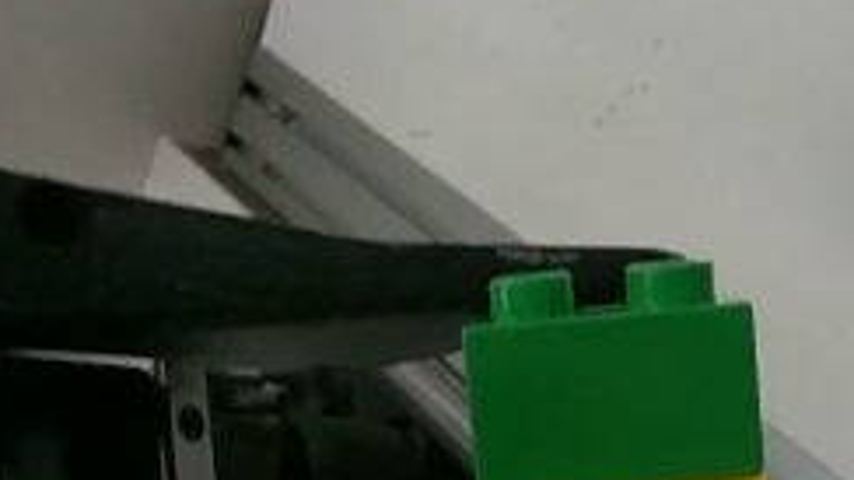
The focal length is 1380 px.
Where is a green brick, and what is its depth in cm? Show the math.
Pixel: (600, 397)
Edge pixels: (471, 390), (754, 366)
Apparent size = √((754 - 471)² + (390 - 366)²) = 284 px
Actual size ≈ 3.1 cm
Depth = focal length · actual size / apparent size = 1380 · 3.1 / 284 = 15.1 cm
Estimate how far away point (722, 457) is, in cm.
14.9
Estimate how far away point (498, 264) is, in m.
0.178
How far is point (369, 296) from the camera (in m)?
0.173
